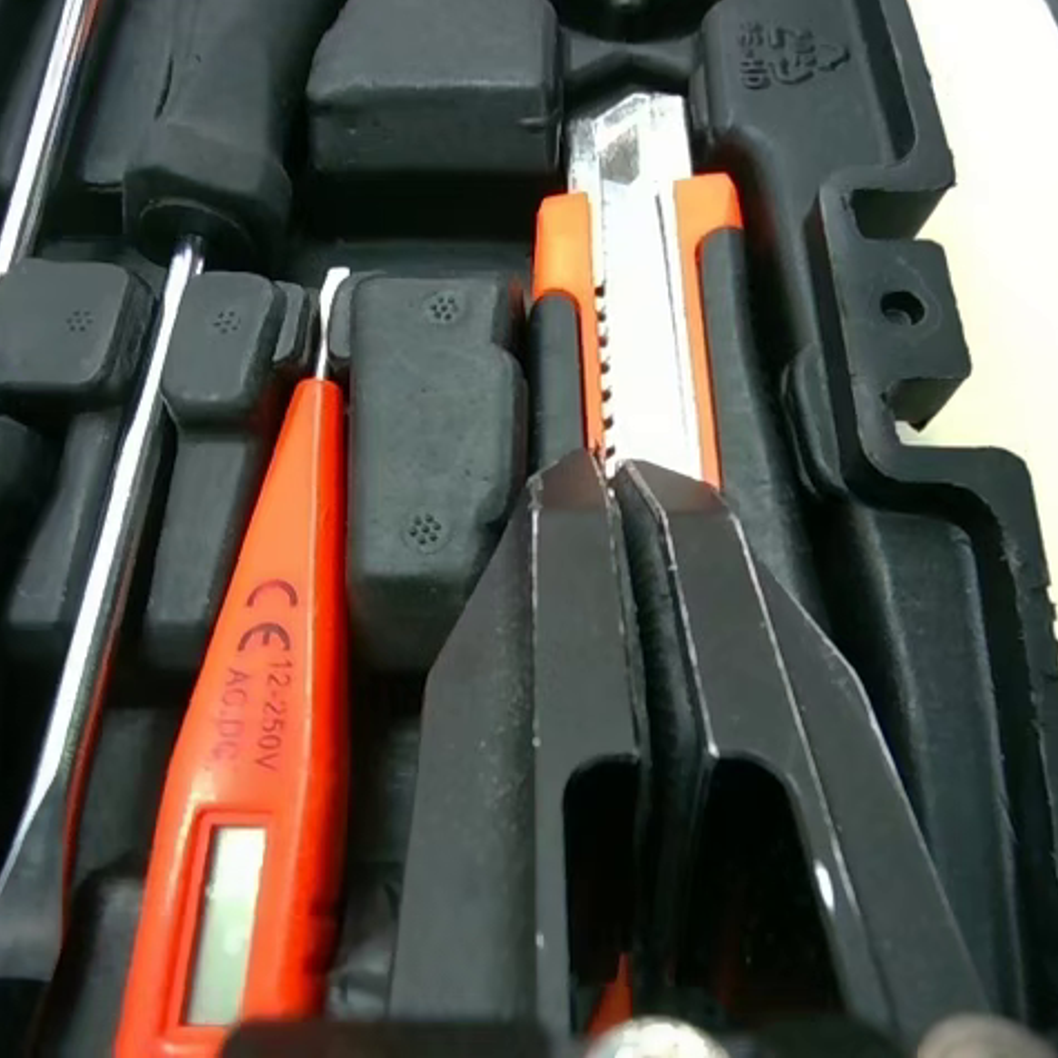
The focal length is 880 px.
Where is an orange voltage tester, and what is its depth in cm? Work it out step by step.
Pixel: (250, 725)
Edges: (188, 711), (349, 739)
Size in pixels = √((349 - 188)² + (739 - 711)²) = 163 px
True size ≈ 1.7 cm
Distance from the camera = focal length × true size / size in pixels = 880 × 1.7 / 163 = 9.2 cm
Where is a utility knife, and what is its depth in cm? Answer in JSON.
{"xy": [638, 257], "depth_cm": 12.0}
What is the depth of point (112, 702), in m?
0.101
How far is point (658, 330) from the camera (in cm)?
11.3
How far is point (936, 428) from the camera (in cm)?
12.9
